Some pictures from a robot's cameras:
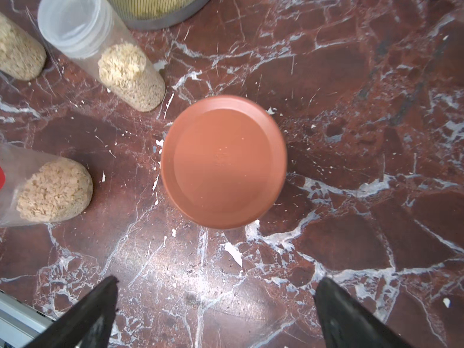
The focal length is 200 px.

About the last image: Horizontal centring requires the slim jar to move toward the right.
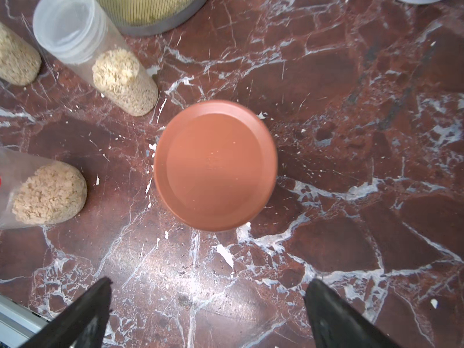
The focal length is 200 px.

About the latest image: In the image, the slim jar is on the left.
